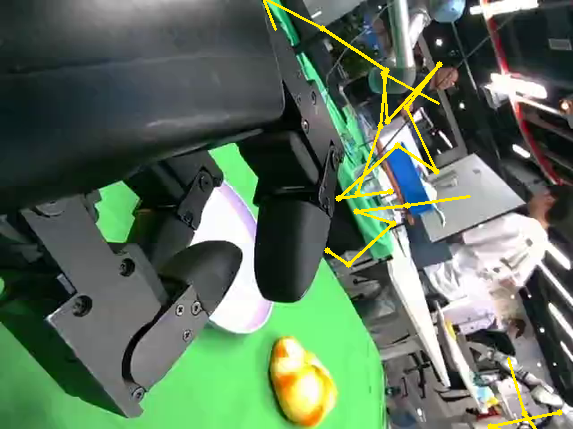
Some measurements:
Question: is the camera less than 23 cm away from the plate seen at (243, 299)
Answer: no

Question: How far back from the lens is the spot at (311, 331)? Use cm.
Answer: 56.2

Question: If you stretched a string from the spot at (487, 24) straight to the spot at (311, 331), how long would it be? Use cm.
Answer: 557.0

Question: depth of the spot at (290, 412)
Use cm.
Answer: 39.0

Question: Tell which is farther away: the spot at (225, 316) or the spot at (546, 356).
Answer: spot at (546, 356)

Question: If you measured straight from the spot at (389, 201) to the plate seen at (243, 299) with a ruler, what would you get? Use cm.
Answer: 82.8

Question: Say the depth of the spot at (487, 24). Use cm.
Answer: 465.3

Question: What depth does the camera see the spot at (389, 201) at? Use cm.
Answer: 114.2

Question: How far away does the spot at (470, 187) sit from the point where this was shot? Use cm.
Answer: 153.3

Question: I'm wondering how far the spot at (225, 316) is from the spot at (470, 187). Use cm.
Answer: 146.0

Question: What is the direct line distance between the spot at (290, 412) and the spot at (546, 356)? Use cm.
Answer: 539.3

